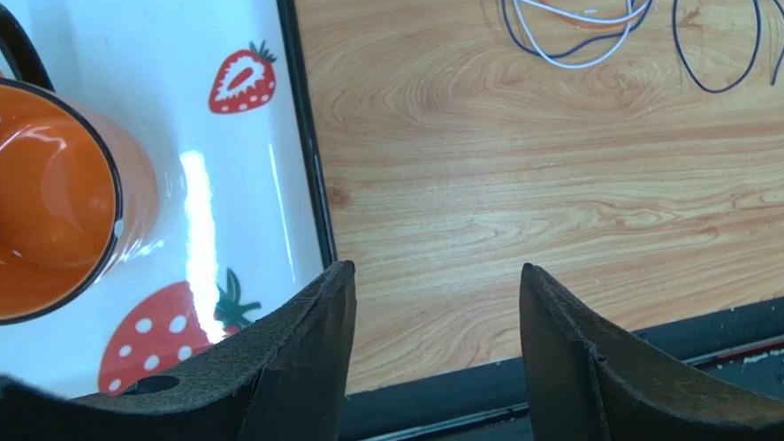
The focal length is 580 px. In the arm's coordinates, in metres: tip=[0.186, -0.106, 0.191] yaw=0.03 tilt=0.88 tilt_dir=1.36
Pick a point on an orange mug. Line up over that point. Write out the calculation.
Orange mug: at (13, 181)
Going straight down, the gripper lands at: (350, 229)
Gap right in the picture ~ -0.163 m
Gap up in the picture ~ 0.026 m
Picture right, in the arm's axes = (cos(yaw), sin(yaw)) = (cos(0.03), sin(0.03)) = (1.000, 0.030)
Picture up, in the arm's axes = (-sin(yaw), cos(yaw)) = (-0.030, 1.000)
Move = gap right * picture right + gap up * picture up = -0.163 * (1.000, 0.030) + 0.026 * (-0.030, 1.000) = (-0.164, 0.021) m
New position = tip + move = (0.186, -0.106) + (-0.164, 0.021) = (0.022, -0.085) m
Distance to move = sqrt((-0.164)**2 + 0.021**2) = 0.165 m
Lined up already (within 0.02 m)? 0.165 >= 0.02, so no
